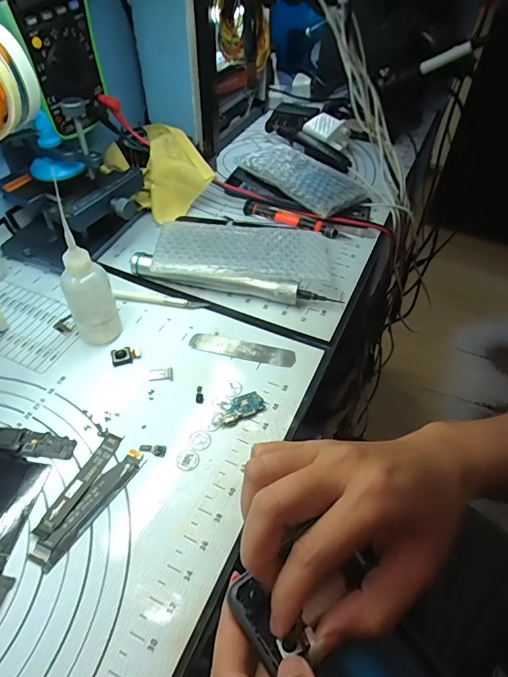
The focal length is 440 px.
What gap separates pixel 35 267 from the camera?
1.509ft

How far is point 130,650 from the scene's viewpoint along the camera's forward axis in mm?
250

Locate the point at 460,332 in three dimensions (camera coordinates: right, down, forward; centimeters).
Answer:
(69.3, -2.2, 148.2)

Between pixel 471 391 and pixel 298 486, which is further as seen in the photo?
pixel 471 391

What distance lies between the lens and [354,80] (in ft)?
1.668

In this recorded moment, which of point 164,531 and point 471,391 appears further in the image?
point 471,391

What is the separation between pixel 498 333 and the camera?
141.5cm

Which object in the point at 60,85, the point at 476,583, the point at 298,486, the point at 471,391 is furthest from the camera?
the point at 471,391

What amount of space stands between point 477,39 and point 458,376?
38.15 inches

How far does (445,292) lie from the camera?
1578mm

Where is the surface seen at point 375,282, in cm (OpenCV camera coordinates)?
(17.5, -8.1, 63.5)

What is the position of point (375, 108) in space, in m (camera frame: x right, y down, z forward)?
(0.141, -0.268, 0.514)

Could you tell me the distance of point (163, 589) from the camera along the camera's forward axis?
0.887ft

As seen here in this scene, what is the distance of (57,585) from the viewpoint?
271 mm

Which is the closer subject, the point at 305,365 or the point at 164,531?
the point at 164,531

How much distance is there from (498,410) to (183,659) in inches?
47.25

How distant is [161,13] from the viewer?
49.4 centimetres

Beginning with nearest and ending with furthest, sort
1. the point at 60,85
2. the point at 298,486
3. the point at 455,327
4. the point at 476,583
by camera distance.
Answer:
1. the point at 298,486
2. the point at 60,85
3. the point at 476,583
4. the point at 455,327

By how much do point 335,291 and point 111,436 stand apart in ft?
0.840

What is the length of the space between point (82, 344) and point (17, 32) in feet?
0.883

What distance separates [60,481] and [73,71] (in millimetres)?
389

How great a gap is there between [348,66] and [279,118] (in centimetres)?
17.6

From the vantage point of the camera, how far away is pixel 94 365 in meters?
0.381
